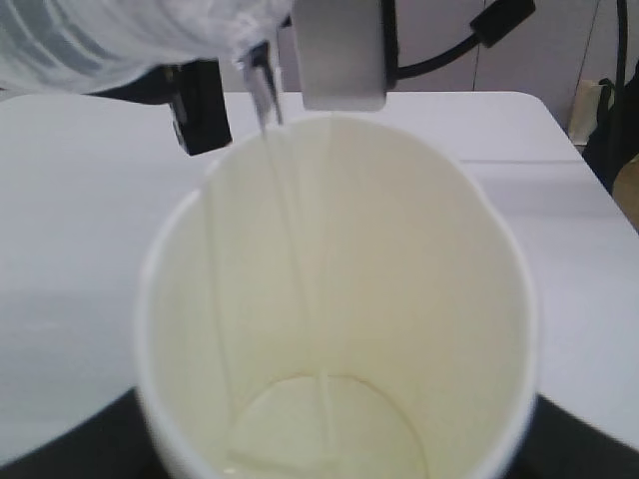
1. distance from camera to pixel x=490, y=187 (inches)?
~13.9 inches.
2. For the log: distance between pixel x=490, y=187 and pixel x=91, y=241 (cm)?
~27.5 centimeters.
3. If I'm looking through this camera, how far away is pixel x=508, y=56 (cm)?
~164.9 centimeters.
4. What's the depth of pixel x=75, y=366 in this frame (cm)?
~23.5 centimeters.
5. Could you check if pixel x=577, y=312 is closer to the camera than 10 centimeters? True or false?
False.
